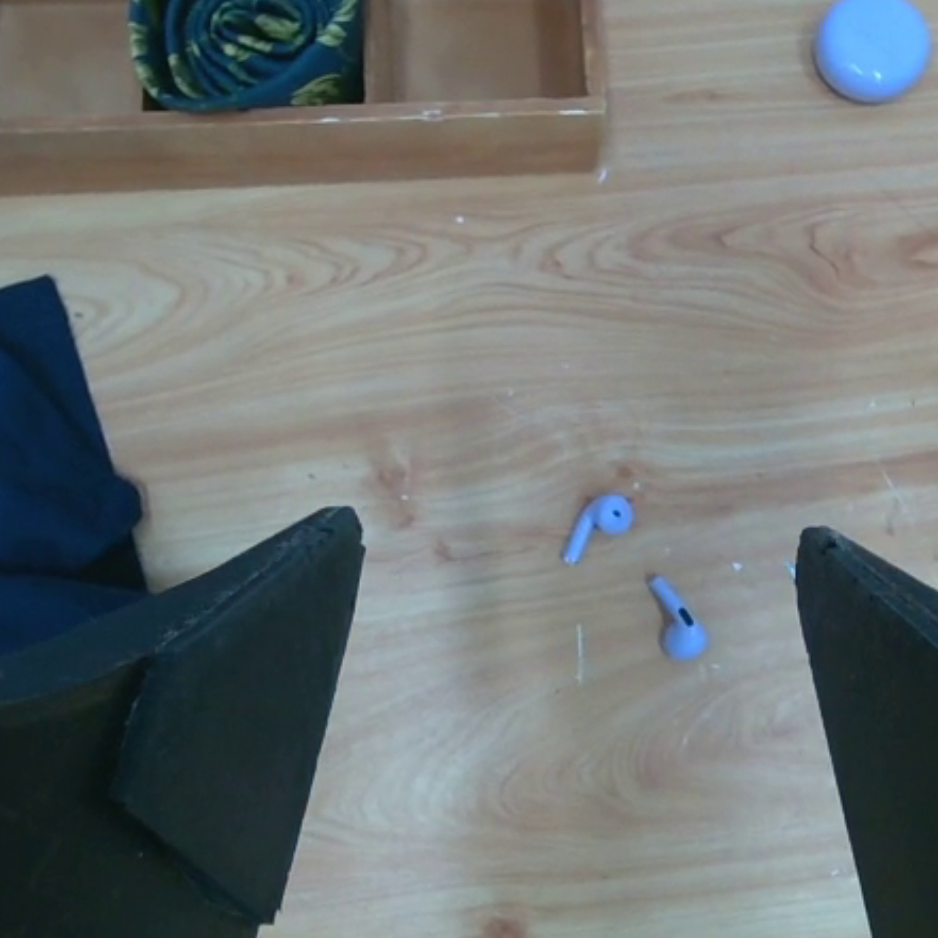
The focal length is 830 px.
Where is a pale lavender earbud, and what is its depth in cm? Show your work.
Position in the image: (609, 513)
Endpoints: (568, 541), (627, 504)
Span in pixels = √((627 − 568)² + (541 − 504)²) = 70 px
Physical span ≈ 2.8 cm
Depth = focal length × physical span ÷ span in pixels = 830 × 2.8 ÷ 70 = 33.2 cm
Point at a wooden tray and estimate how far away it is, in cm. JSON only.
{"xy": [13, 96], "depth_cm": 34.9}
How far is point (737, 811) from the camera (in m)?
0.315
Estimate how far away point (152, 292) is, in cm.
34.0
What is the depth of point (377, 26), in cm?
32.3
